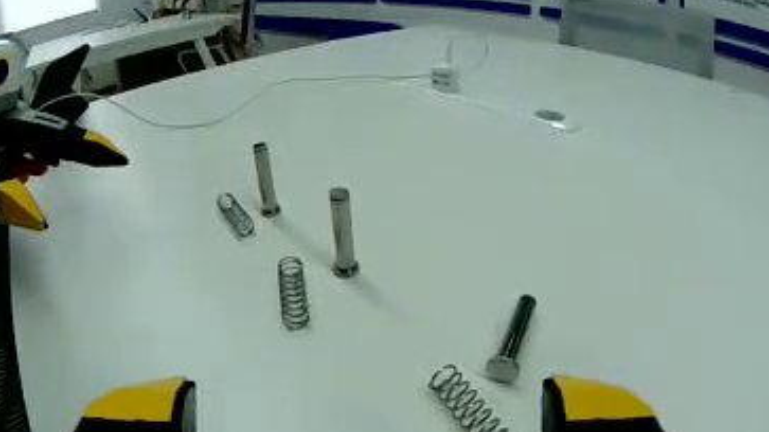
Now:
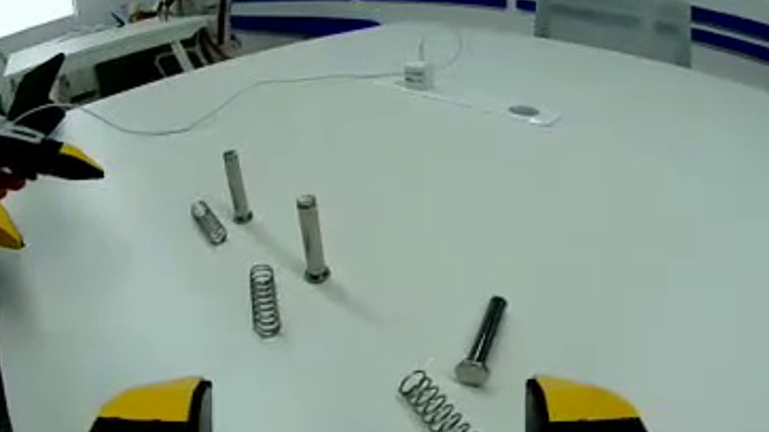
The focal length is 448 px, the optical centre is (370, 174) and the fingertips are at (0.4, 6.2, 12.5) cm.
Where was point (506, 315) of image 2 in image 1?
[535, 313]
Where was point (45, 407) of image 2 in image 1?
[59, 396]
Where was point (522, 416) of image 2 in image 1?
[538, 414]
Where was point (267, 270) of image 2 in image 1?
[297, 262]
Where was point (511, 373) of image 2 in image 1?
[536, 371]
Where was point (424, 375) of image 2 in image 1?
[455, 370]
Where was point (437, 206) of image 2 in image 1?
[465, 206]
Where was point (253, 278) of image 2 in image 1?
[281, 270]
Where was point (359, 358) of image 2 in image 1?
[385, 353]
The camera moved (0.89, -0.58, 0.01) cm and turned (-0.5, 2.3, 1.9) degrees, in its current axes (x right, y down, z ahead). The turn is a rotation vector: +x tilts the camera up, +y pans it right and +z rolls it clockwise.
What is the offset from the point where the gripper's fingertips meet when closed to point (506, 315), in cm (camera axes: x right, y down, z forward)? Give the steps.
Match in image 1: (535, 313)
Lens distortion: too large to triangulate
Depth by eye ≈ 24.0 cm
Right of the camera ≈ 7.8 cm
Down from the camera ≈ 8.1 cm
Offset = (right, down, depth) − fingertips = (7.8, 8.1, 24.0) − (0.4, 6.2, 12.5) = (7.4, 1.9, 11.5) cm
Would the fingertips close on that exact spot? no
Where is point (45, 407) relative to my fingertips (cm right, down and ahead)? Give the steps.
Match in image 1: (59, 396)
Lens distortion: too large to triangulate
Depth by eye ≈ 17.4 cm
Right of the camera ≈ -18.0 cm
Down from the camera ≈ 12.9 cm
Offset = (right, down, depth) − fingertips = (-18.0, 12.9, 17.4) − (0.4, 6.2, 12.5) = (-18.4, 6.7, 4.9) cm
Would the fingertips close on that exact spot? no
